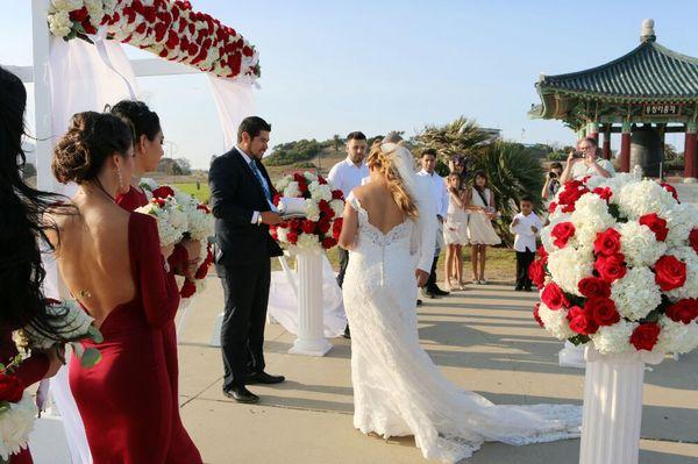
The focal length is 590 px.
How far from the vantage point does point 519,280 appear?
9.81 metres

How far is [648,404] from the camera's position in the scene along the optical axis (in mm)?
4863

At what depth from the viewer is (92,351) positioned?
5.67ft

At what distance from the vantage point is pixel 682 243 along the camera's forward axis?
289 cm

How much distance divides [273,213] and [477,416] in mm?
2250

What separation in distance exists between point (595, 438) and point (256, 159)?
3.38 meters

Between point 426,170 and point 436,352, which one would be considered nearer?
point 436,352

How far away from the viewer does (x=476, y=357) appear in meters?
6.12

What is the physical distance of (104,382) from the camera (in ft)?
8.14

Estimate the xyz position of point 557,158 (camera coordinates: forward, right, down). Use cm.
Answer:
(3869, 1370, -481)

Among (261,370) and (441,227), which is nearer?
(261,370)

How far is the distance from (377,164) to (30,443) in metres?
2.85

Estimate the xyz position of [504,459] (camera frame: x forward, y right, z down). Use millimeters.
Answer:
(3893, 1025, 1505)

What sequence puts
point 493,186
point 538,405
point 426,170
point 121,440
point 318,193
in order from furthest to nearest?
point 493,186, point 426,170, point 318,193, point 538,405, point 121,440

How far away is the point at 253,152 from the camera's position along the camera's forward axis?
16.4 feet

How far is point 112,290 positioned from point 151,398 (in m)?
0.50

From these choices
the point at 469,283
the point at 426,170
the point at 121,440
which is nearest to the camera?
the point at 121,440

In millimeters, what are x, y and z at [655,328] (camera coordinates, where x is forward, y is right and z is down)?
(2799, 1455, 458)

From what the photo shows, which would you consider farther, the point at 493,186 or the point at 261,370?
the point at 493,186

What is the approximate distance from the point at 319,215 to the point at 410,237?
6.48 ft

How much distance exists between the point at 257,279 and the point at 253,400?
3.28ft

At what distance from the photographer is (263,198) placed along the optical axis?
16.6 feet

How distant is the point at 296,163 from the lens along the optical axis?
25672mm
